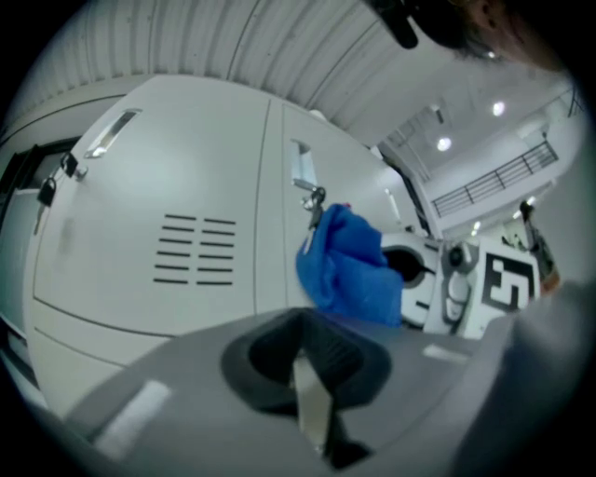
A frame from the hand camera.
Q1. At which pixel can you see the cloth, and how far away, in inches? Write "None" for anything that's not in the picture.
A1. x=350, y=265, 4.4 inches

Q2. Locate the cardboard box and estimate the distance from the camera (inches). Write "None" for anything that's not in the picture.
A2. None

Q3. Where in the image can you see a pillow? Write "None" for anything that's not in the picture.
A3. None

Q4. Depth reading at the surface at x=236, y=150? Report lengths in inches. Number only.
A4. 6.0

